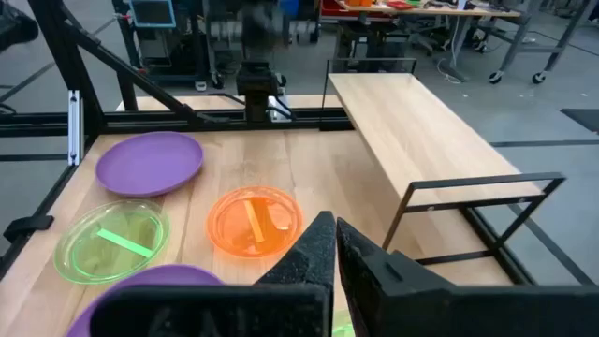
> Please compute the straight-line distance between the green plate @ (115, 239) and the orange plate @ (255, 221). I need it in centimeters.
Around 21.2 cm, point to point.
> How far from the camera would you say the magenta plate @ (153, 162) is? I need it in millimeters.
Around 598 mm.
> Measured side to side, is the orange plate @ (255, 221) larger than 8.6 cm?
Yep
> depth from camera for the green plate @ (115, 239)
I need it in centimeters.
Maybe 45.7 cm.
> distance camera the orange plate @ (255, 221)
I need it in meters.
The orange plate @ (255, 221) sits about 0.502 m away.
